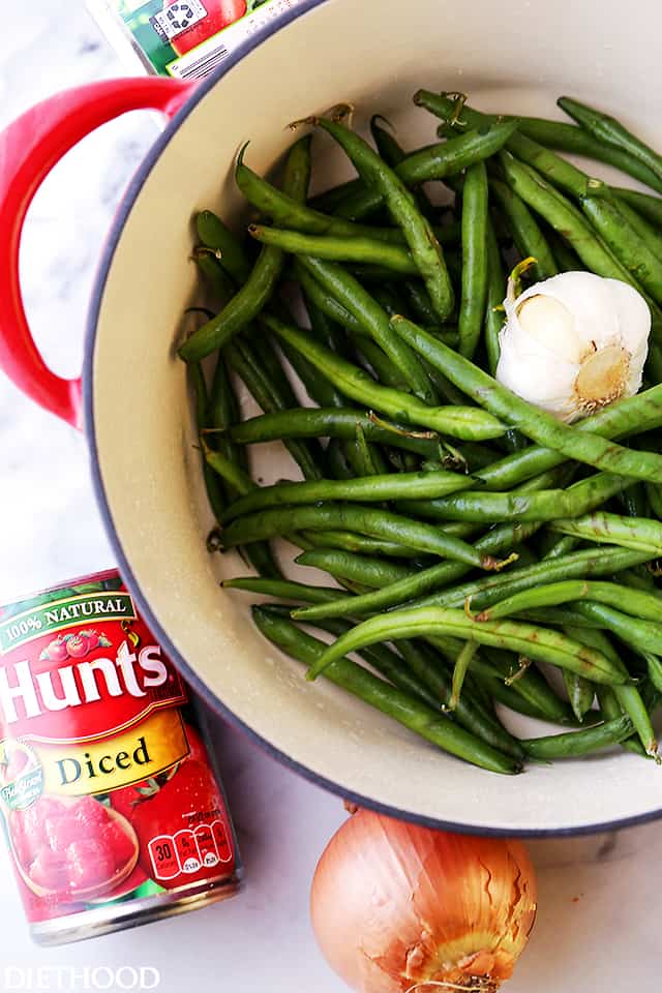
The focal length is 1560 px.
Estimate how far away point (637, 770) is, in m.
0.54
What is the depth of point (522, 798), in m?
0.53
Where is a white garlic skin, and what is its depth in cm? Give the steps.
Location: (573, 342)
Opposite edges: (497, 378), (648, 307)
Span in pixels = sqrt((648 - 497)^2 + (378 - 307)^2) = 167 px
Real span ≈ 5.6 cm
Depth = focal length * real span / span in pixels = 1560 * 5.6 / 167 = 52.3 cm
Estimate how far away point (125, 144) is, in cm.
60.4
